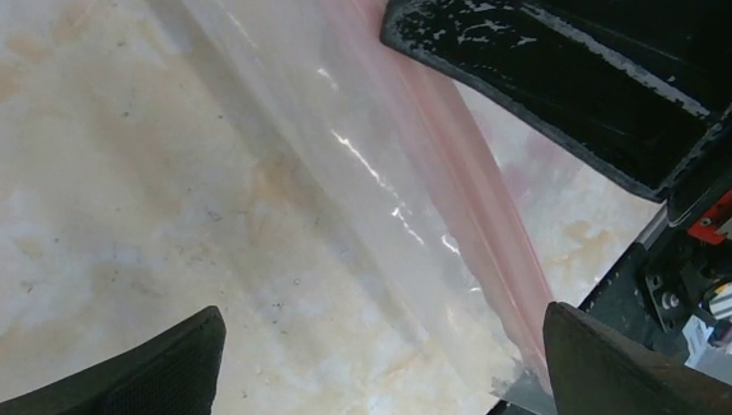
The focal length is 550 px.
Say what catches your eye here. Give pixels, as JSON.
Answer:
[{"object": "zipper", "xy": [488, 209]}]

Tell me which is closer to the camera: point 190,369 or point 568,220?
point 190,369

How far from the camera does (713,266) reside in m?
0.419

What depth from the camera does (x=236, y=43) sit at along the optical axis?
23.5 centimetres

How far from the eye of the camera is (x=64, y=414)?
77mm

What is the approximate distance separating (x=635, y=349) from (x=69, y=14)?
208 millimetres

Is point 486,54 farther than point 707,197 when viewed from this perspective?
Yes

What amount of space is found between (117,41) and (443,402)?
0.226m

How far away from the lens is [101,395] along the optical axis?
8.5 cm

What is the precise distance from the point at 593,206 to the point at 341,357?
0.215 metres

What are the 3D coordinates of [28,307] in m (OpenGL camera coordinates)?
(-0.114, -0.034, -0.188)

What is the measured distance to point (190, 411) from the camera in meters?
0.120

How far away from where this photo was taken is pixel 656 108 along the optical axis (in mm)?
126

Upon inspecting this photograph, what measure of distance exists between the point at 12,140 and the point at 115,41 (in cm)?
5.1

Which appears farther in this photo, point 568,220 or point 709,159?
point 568,220

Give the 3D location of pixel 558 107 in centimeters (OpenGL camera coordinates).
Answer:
(4.7, 2.4, -13.6)

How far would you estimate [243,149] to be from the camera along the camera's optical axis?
0.234m

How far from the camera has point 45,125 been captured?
19.4cm
